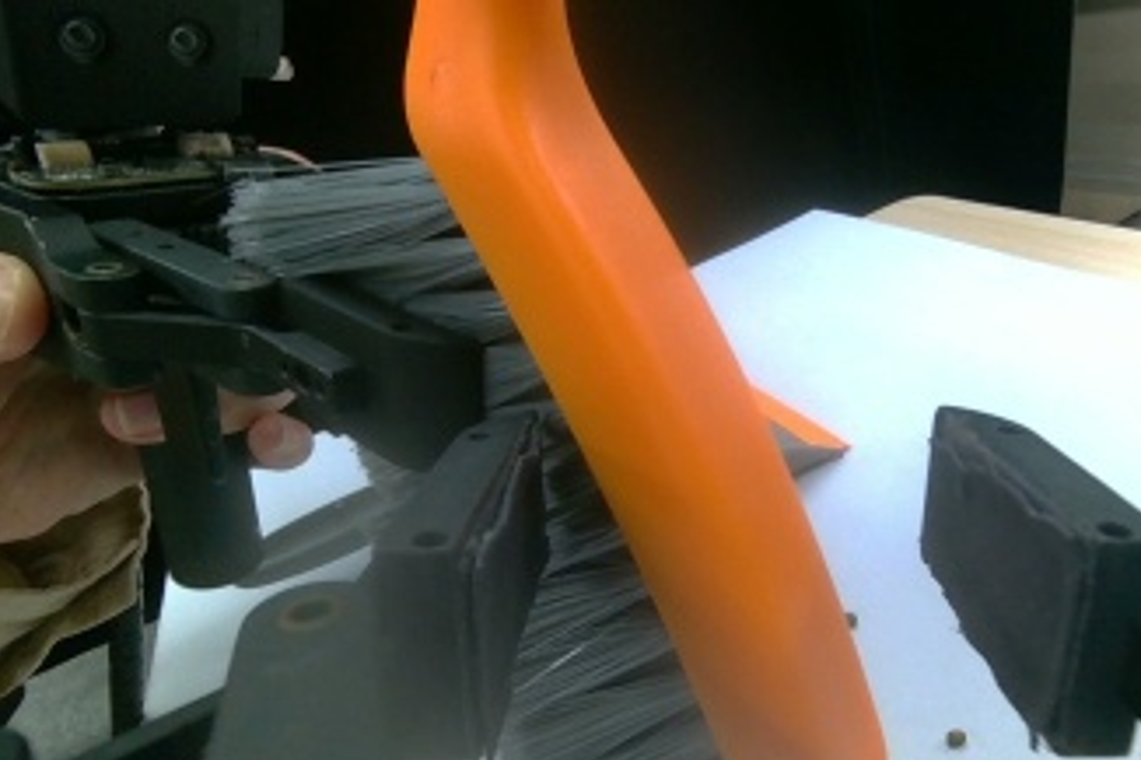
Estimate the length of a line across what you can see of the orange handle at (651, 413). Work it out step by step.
Physical span ≈ 2.3 cm
Edge pixels: (584, 446), (741, 370)
Apparent span = sqrt((741 - 584)^2 + (446 - 370)^2) = 174 px
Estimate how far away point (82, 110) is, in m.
0.148
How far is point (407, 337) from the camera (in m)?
0.108
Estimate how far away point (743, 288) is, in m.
0.515
